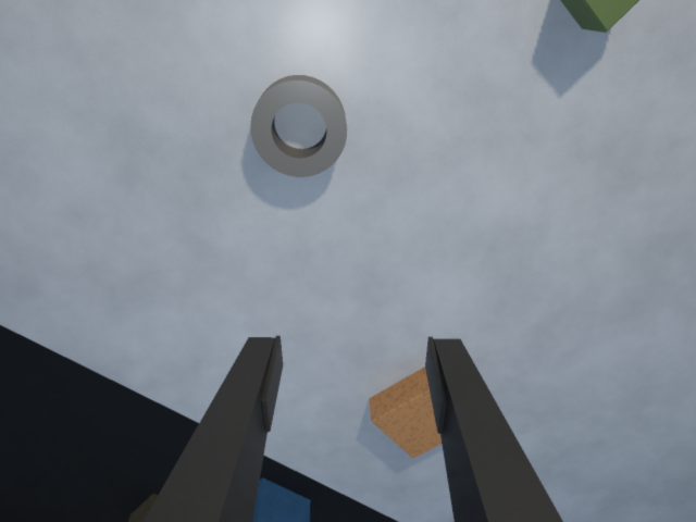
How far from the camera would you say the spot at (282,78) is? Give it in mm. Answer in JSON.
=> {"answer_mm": 267}
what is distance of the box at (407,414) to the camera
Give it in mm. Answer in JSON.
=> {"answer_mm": 381}
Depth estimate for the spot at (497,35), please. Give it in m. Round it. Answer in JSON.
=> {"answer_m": 0.26}
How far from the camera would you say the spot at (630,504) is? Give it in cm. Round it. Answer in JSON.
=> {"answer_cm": 51}
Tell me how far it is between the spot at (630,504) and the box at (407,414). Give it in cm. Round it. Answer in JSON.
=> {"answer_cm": 32}
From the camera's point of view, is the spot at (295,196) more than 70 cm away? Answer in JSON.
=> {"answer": false}
